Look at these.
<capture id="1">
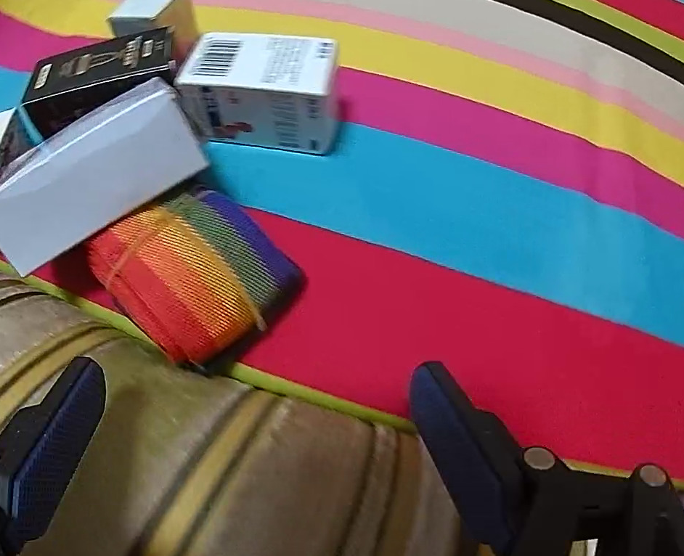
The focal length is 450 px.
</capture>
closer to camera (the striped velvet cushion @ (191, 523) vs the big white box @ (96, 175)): the striped velvet cushion
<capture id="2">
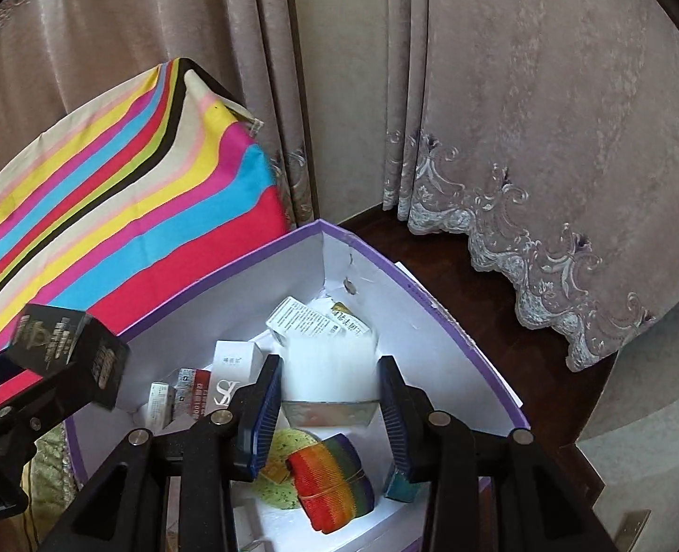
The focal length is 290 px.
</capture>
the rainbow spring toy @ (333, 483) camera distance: 177 millimeters
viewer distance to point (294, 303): 289 millimeters
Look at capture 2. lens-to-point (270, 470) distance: 185 millimeters
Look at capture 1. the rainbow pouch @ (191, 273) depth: 143 millimeters
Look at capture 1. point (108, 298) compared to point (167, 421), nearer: point (167, 421)
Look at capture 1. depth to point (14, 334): 125 millimeters
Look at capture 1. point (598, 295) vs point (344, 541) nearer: point (344, 541)
